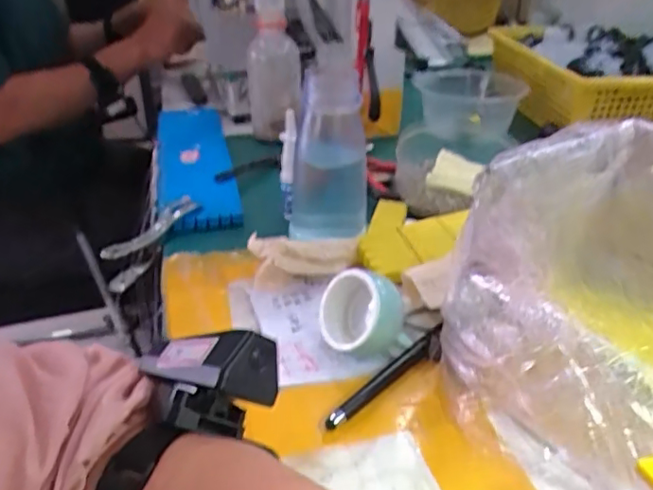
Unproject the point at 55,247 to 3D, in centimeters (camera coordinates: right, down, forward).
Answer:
(-54.5, 0.5, 117.2)

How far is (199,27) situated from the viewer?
6.489 feet

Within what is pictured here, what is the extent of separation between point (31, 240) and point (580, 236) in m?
1.107

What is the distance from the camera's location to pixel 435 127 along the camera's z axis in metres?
0.870

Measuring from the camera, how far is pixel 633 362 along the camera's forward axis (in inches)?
10.70

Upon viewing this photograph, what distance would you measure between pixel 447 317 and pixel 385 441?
0.085 metres

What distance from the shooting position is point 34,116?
1244mm

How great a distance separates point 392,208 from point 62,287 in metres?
0.805

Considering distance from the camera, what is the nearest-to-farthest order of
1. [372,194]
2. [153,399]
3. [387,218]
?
[153,399] → [387,218] → [372,194]

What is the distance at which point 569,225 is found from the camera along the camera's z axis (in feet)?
1.257

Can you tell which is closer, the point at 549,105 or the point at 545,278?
the point at 545,278

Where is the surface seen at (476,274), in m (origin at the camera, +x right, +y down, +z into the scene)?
(0.088, 0.017, 0.341)

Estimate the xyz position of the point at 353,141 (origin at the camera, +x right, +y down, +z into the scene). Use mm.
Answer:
(27, -104, 587)

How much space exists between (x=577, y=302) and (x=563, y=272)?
0.033 metres

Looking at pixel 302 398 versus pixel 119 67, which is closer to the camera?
pixel 302 398

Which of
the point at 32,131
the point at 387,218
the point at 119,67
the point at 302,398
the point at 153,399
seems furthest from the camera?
the point at 119,67

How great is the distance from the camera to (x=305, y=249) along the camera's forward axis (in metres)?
0.491

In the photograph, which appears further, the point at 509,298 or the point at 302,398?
the point at 302,398

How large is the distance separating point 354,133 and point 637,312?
1.061 feet

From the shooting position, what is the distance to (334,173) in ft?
1.868

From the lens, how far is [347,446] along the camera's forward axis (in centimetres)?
33.9

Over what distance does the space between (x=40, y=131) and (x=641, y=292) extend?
121.7cm

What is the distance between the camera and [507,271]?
0.330 m
